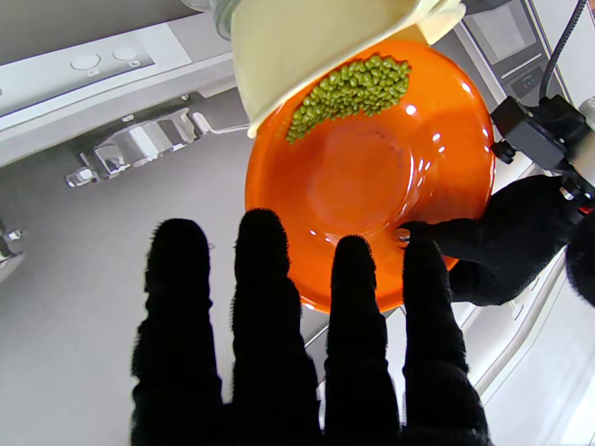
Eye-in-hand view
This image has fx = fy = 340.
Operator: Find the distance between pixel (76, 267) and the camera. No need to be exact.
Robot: I'd estimate 382 mm.
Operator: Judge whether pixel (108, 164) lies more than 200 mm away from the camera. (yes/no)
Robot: Yes.
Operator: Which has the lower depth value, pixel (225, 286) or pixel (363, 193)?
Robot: Pixel (363, 193), it seems.
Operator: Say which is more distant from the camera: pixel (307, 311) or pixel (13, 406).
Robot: Pixel (307, 311) is the more distant one.
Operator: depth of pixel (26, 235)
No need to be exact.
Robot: Close to 373 mm.
